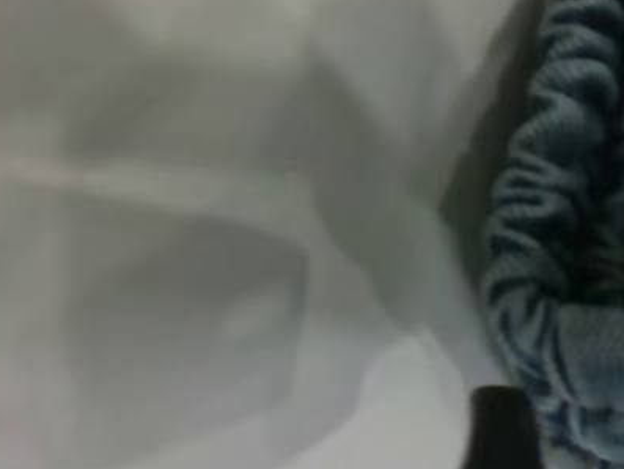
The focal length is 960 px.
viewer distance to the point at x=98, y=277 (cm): 9
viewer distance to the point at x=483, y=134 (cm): 13
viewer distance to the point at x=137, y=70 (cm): 9
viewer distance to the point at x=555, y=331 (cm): 11
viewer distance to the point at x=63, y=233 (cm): 9
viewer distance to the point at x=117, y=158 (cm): 9
